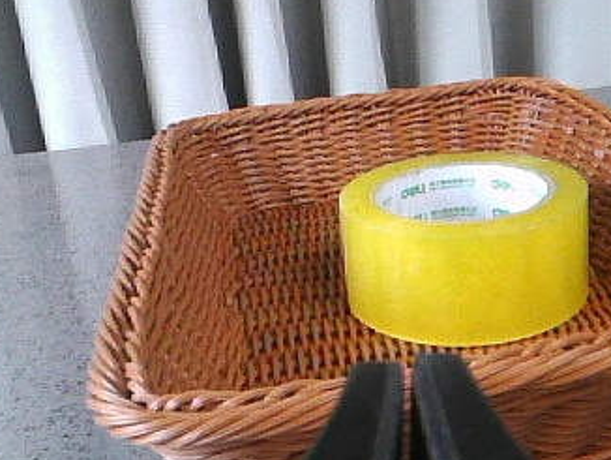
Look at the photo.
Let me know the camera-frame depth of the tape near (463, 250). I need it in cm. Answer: 35.1cm
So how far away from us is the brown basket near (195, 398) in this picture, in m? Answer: 0.246m
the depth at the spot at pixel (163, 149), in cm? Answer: 49.7cm
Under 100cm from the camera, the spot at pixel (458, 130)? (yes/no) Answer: Yes
